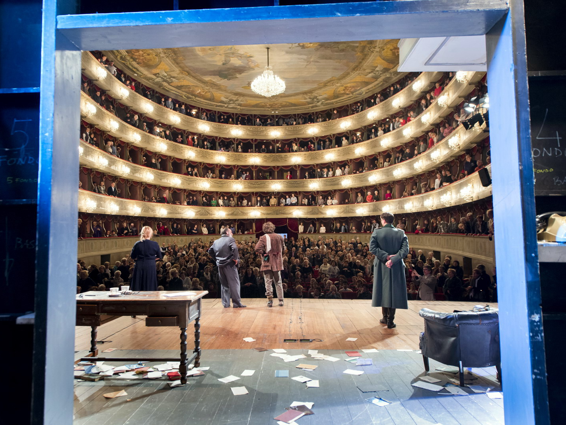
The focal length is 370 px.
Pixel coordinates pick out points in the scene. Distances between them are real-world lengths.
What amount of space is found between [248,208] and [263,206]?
3.03ft

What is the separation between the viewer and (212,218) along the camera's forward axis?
21.6m

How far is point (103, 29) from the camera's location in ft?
7.55

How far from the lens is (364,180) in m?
20.1

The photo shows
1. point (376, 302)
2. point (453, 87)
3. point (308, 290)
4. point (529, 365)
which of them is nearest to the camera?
point (529, 365)

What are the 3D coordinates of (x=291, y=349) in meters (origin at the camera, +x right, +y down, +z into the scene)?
(0.11, 1.82, 4.99)

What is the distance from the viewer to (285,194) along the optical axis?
22.7m

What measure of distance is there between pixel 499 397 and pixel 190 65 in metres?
16.6

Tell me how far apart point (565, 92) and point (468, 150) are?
10873 millimetres

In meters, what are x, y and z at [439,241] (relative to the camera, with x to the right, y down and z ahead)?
(5.97, 1.12, 14.45)

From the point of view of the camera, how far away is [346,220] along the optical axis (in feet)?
71.0

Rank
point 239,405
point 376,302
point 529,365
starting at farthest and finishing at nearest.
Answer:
point 376,302
point 239,405
point 529,365

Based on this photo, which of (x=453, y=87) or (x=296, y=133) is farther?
(x=296, y=133)

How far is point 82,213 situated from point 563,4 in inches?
542

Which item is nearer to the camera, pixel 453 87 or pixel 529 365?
pixel 529 365

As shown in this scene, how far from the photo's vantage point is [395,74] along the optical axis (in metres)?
17.9

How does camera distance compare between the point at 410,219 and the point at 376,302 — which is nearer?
the point at 376,302

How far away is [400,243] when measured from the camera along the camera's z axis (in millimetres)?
5812

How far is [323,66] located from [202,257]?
10.5 m

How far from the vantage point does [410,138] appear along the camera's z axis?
16953 millimetres

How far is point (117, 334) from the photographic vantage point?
227 inches

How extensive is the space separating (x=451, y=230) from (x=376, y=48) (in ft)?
25.8

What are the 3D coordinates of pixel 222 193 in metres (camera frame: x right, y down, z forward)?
(-3.60, -1.12, 22.13)
